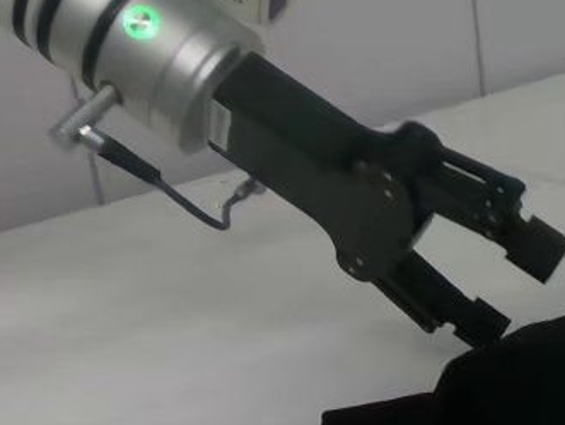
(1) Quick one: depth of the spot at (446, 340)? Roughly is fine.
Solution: 0.48 m
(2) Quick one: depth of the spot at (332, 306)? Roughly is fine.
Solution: 0.55 m
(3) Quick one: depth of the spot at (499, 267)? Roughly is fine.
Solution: 0.56 m
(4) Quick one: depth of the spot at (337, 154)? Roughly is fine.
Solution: 0.39 m
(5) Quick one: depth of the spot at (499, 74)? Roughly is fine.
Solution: 1.06 m
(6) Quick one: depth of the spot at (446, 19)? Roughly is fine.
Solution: 1.02 m
